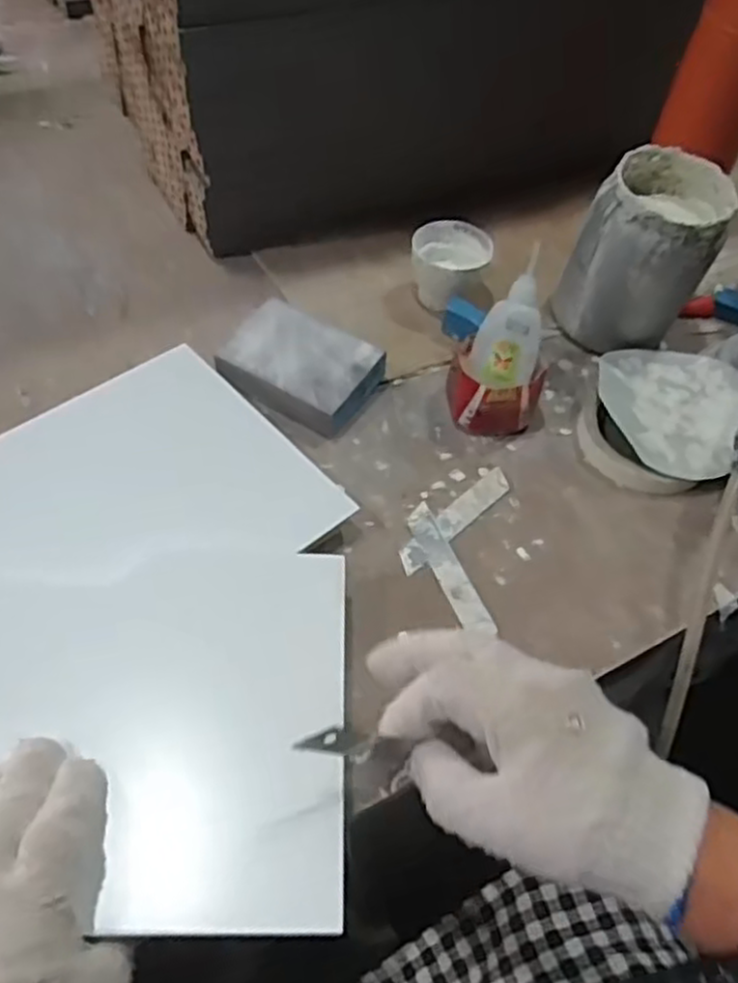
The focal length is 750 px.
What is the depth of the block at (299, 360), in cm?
51.7
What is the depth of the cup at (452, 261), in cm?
58.6
